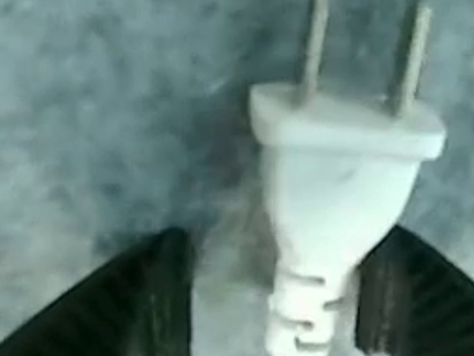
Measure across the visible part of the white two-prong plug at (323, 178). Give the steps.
Real size ≈ 1.8 cm
Edges: (262, 183), (415, 172)
Apparent size = sqrt((415 - 262)^2 + (183 - 172)^2) = 153 px
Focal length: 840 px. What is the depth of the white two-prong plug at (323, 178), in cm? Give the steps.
Depth = focal length * real size / apparent size = 840 * 1.8 / 153 = 9.9 cm
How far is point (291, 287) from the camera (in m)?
0.10
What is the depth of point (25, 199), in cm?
10.9
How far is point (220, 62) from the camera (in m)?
0.11
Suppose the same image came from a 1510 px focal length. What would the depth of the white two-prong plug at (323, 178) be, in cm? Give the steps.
Depth = focal length * real size / apparent size = 1510 * 1.8 / 153 = 17.8 cm
